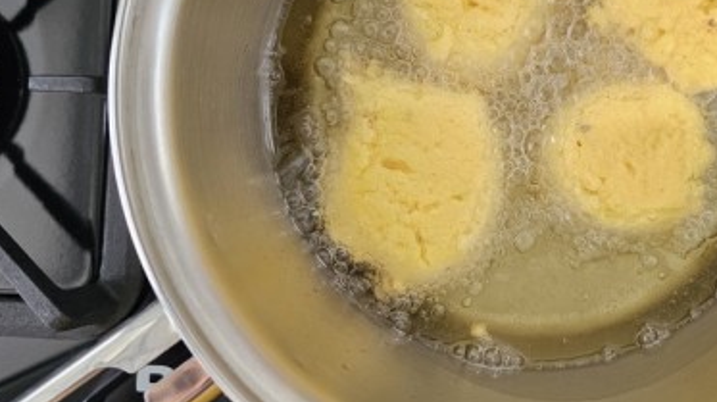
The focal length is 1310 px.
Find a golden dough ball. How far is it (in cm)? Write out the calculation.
Position in the image: (410, 175)
Edges: (408, 79), (414, 283)
Size in the image = √((414 − 408)² + (283 − 79)²) = 204 px
True size ≈ 7.4 cm
Depth = focal length × true size / size in the image = 1310 × 7.4 / 204 = 47.5 cm
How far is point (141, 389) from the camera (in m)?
0.437
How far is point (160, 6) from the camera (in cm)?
39.1
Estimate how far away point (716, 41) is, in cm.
47.4
